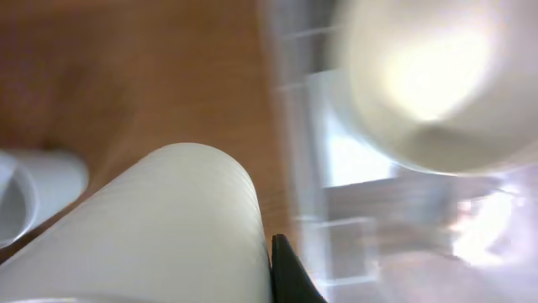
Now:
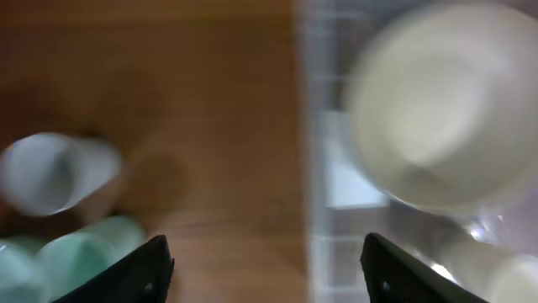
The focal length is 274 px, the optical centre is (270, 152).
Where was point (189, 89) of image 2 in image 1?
[149, 79]
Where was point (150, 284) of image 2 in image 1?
on the gripper
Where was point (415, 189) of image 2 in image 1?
[432, 152]
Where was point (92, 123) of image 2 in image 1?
[47, 136]
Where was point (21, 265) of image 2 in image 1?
out of view
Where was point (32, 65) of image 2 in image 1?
out of view
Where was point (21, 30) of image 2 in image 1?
out of view
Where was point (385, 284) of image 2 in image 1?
on the gripper
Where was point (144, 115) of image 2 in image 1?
[103, 118]
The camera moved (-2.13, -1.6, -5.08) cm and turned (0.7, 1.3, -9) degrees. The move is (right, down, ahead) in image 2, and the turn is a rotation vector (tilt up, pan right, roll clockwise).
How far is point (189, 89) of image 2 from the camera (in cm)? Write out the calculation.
Same point in image 1: (149, 79)
Lens distortion: small
With the camera's turn undone = (149, 79) rotated by (-0.7, -1.3, 9) degrees = (155, 63)
Parallax in x = 155 - 189 = -34 px
Pixels from centre = 155 - 270 = -115 px
Depth = (focal length * move right - pixels from centre * move ahead) / parallax = (274 * (-2.13) - (-115) * (-5.08)) / (-34) = (-583.62 - 584.2) / (-34) = -1167.82 / (-34) = 34.3 cm
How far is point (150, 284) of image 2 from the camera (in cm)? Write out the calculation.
Same point in image 1: it moves with the camera, so can't triangulate
Estimated depth: about 8.2 cm
